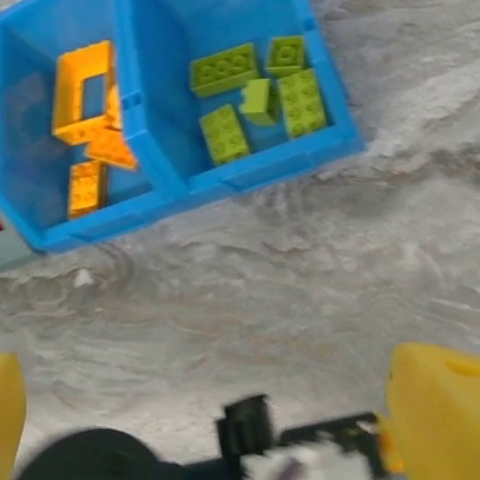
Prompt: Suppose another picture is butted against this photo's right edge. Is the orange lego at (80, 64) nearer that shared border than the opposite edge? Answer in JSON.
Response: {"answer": "no"}

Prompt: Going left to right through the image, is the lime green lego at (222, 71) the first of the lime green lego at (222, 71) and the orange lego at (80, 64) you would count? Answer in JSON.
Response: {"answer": "no"}

